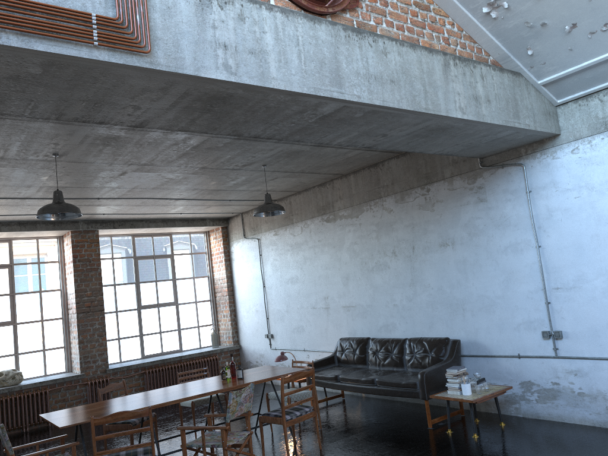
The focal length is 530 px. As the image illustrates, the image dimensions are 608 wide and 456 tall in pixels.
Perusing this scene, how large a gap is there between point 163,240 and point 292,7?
9.37 metres

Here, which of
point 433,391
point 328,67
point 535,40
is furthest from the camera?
point 433,391

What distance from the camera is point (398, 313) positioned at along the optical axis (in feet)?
27.8

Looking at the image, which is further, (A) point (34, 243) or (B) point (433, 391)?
(A) point (34, 243)

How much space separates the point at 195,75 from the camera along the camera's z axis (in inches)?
136

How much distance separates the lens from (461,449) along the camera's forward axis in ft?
19.2

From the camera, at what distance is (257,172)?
8.44 meters

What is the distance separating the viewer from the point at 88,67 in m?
3.16

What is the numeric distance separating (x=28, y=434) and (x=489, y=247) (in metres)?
8.43

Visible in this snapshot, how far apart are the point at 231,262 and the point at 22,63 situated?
9.96m

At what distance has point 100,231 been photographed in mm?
11248

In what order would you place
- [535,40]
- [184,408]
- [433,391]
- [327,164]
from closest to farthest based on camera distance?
[535,40] < [433,391] < [327,164] < [184,408]

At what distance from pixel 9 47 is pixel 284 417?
4.76m

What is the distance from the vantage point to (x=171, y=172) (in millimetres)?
7787

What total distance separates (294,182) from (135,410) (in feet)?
16.6

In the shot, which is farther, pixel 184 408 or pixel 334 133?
pixel 184 408

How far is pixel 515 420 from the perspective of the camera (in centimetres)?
669

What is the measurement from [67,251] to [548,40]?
9585 mm

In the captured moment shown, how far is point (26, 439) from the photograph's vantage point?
8.98 m

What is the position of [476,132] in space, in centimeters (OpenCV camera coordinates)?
(188, -104, 573)

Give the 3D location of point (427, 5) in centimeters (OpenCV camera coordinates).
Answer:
(124, -223, 529)

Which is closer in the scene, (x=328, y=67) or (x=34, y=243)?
(x=328, y=67)

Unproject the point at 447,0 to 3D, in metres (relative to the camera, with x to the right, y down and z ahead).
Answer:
(1.45, -2.29, 5.31)
